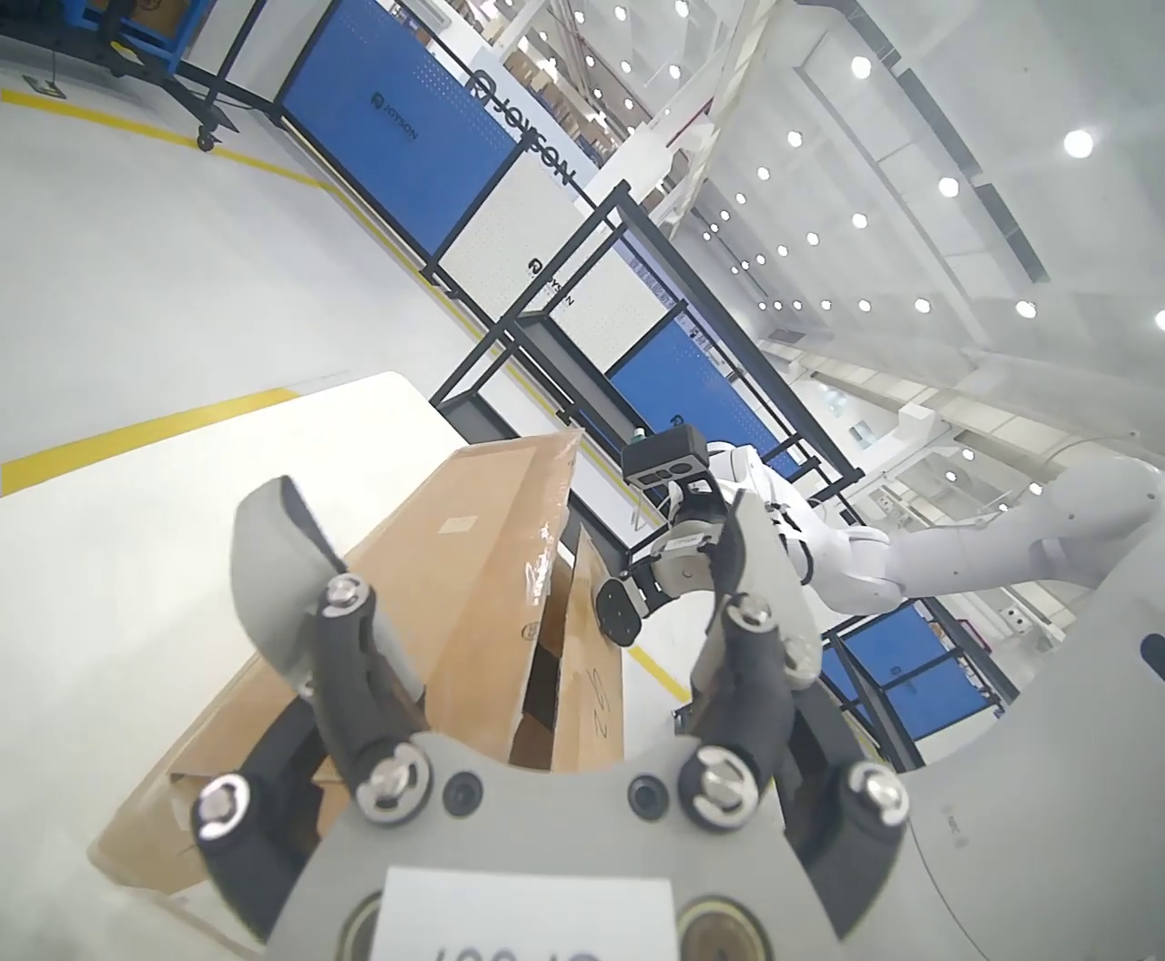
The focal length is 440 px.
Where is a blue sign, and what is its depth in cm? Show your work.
Position in the image: (369, 95)
Edge pixels: (316, 40), (474, 199)
Apparent size = sqrt((474 - 316)^2 + (199 - 40)^2) = 224 px
Real size ≈ 138.2 cm
Distance from the camera = focal length * real size / apparent size = 440 * 138.2 / 224 = 271.5 cm
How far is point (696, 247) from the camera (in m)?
5.460
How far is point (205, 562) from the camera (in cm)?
33.6
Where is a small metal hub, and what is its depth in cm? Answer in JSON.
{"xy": [871, 782], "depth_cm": 6.4}
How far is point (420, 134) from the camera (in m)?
2.596
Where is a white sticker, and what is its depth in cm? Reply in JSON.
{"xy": [434, 915], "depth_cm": 4.6}
